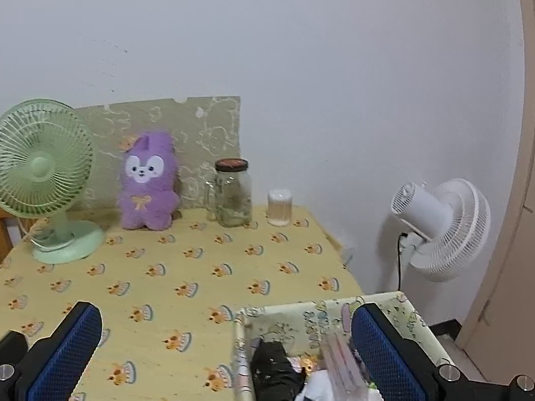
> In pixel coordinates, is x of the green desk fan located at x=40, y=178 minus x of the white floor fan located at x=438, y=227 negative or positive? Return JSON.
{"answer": "negative"}
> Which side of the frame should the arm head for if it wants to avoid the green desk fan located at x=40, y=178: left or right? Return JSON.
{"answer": "right"}
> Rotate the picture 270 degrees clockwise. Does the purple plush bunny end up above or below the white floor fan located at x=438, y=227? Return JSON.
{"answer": "below"}
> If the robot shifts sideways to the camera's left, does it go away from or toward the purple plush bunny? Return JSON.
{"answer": "toward"}
